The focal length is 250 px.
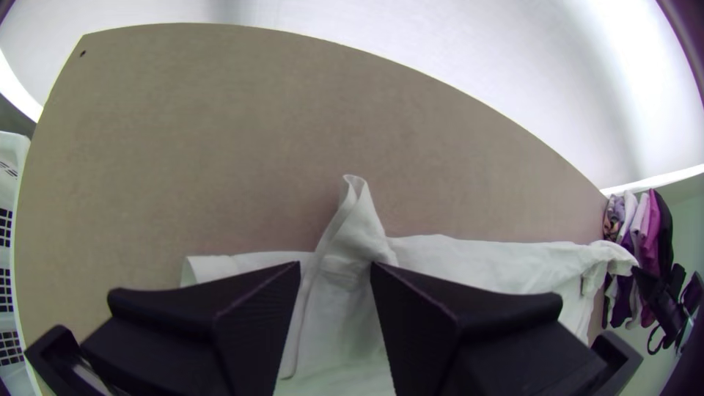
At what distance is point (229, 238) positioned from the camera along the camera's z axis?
12.6 cm

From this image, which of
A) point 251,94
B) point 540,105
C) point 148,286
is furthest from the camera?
point 540,105

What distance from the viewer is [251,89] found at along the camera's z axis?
14.1cm

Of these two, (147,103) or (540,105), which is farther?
(540,105)

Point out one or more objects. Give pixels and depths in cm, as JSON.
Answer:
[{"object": "t-shirt", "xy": [356, 235], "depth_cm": 12.2}]

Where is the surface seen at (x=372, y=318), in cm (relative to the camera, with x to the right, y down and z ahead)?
(2.1, 6.4, 12.9)

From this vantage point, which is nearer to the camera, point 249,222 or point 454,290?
point 454,290

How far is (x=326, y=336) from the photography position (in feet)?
0.397

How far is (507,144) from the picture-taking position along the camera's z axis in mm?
207

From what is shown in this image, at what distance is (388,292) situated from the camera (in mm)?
91

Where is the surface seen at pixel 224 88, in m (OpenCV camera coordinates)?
(-0.069, -0.072, 0.136)

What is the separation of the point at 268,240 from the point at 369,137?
8.9 cm

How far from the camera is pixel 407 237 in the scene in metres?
0.152

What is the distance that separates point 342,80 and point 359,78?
1.3cm

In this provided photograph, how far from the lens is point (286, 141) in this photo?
5.62 inches

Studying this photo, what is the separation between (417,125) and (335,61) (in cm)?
7.6

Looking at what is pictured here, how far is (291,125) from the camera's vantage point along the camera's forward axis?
0.145 metres

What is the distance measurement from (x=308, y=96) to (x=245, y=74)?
0.147 ft
